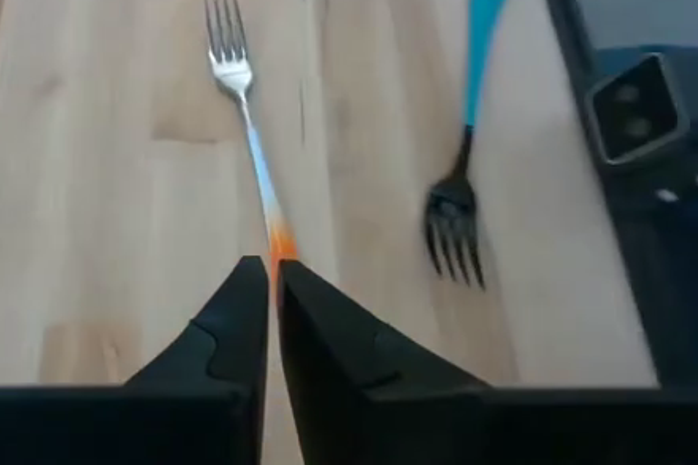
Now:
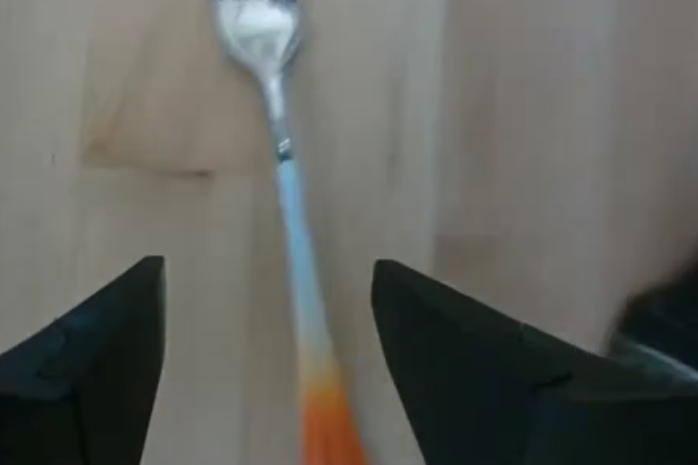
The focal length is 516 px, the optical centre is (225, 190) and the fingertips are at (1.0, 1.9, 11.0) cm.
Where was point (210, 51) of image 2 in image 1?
[211, 86]
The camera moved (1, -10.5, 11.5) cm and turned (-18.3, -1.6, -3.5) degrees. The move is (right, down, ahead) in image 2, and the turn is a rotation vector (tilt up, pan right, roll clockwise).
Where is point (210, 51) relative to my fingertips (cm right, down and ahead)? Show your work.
Same point in image 1: (211, 86)
Lens distortion: small
Without the rotation = (211, 86) rotated by (18.3, 1.6, 3.5) degrees = (237, -104)
Disparity in y = -104 - 51 = -155 px
Pixels from centre = -104 - 190 = -294 px
Depth = (focal length × move down - pixels from centre × move ahead) / disparity = (516 × (-10.5) - (-294) × 11.5) / (-155) = (-5418 - (-3381)) / (-155) = -2037 / (-155) = 13.1 cm
Right of the camera = (x - centre x) × depth / focal length = (210 - 225) × 13.1 / 516 = -0.4 cm
Down from the camera = (y - centre y) × depth / focal length = (51 - 190) × 13.1 / 516 = -3.5 cm
From the fingertips = (right, down, depth) - fingertips = (-0.4, -3.5, 13.1) - (1.0, 1.9, 11.0) = (-1.4, -5.4, 2.1) cm
Between the fingers? no
